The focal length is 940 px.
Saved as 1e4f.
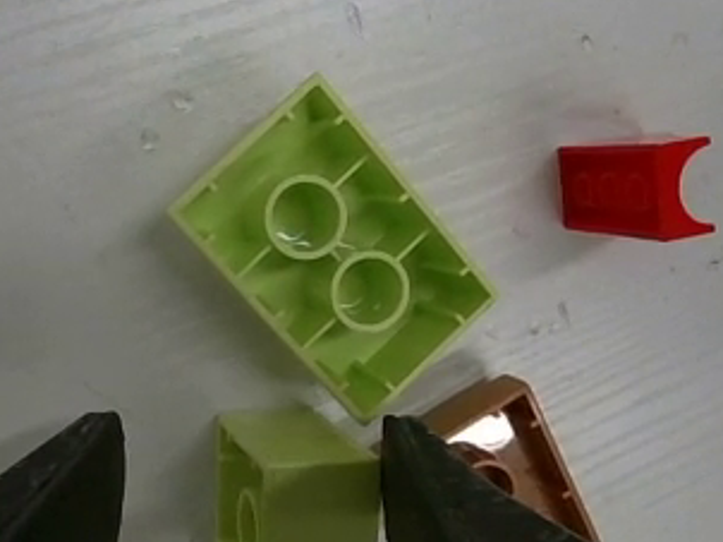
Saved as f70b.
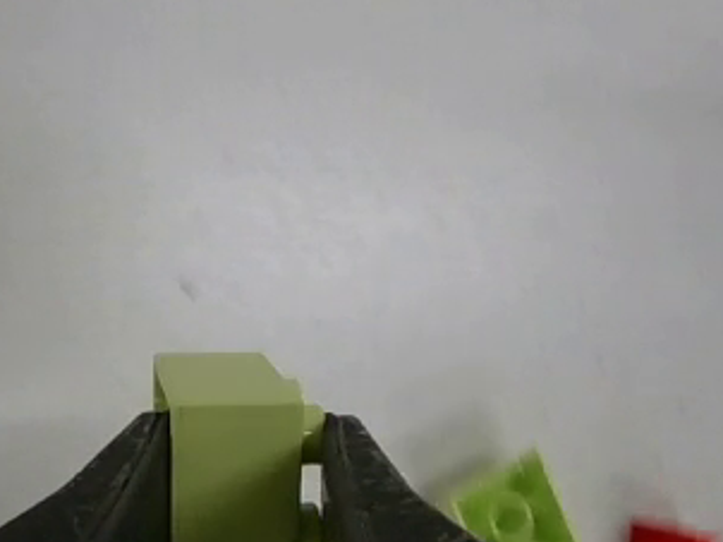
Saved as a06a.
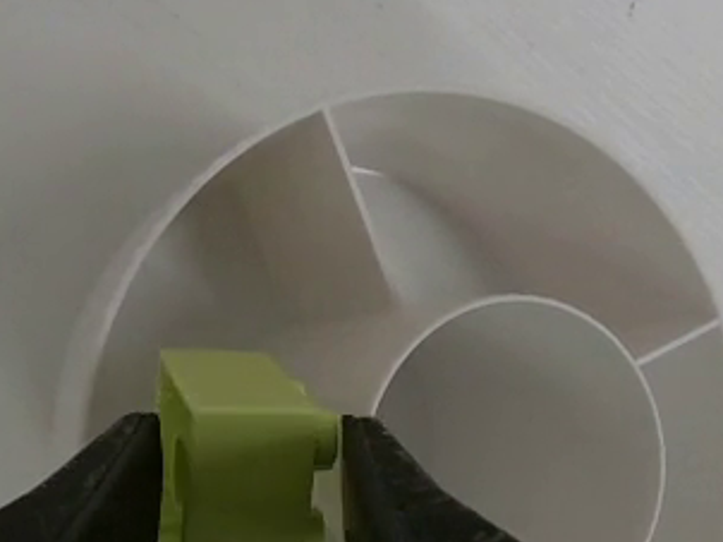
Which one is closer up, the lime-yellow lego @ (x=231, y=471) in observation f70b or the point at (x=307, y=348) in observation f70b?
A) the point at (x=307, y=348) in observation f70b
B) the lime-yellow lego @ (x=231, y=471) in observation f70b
B) the lime-yellow lego @ (x=231, y=471) in observation f70b

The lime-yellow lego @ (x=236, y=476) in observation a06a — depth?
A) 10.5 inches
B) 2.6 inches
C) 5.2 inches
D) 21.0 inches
C) 5.2 inches

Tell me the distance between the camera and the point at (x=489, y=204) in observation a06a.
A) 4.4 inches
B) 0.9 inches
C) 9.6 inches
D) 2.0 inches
C) 9.6 inches

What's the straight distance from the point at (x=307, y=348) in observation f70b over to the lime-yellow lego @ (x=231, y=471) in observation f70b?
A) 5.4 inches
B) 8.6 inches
A) 5.4 inches

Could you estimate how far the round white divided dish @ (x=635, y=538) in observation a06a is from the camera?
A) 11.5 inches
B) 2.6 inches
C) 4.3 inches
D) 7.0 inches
D) 7.0 inches

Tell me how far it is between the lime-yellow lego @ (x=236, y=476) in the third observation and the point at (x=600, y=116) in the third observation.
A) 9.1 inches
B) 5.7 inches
A) 9.1 inches

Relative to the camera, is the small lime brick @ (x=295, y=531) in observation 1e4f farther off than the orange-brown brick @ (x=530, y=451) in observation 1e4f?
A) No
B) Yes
A) No

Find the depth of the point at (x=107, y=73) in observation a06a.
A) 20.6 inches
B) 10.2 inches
B) 10.2 inches

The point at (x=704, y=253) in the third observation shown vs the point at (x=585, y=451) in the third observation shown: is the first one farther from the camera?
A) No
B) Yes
B) Yes

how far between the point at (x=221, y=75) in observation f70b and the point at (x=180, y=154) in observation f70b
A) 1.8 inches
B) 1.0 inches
B) 1.0 inches

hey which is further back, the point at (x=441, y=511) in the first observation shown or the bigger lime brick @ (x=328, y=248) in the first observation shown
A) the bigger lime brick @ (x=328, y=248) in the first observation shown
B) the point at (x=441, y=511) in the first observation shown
A) the bigger lime brick @ (x=328, y=248) in the first observation shown

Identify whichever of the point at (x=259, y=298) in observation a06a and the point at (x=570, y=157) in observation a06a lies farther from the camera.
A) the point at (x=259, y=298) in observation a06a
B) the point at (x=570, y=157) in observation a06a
A) the point at (x=259, y=298) in observation a06a

